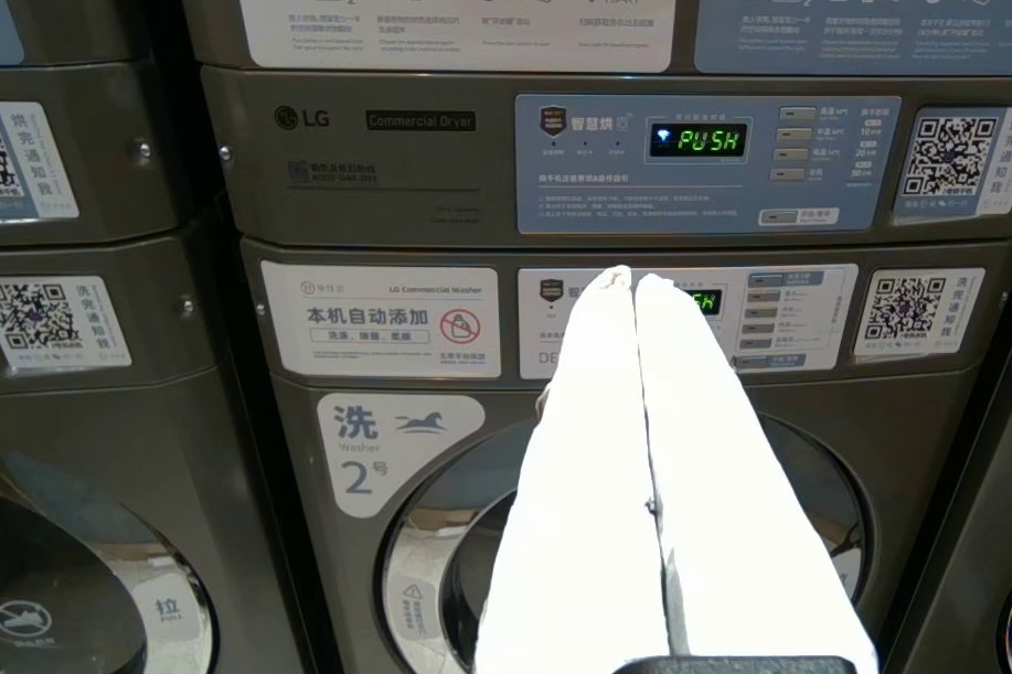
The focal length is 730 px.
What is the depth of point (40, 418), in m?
0.638
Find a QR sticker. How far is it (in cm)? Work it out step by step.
Pixel: (950, 151)
Opposite edges: (950, 117), (950, 195)
Size in pixels = 195 - 117 = 78 px
True size ≈ 6.1 cm
Depth = focal length * true size / size in pixels = 730 * 6.1 / 78 = 57.1 cm
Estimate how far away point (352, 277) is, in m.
0.576
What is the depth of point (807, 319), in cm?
61.8
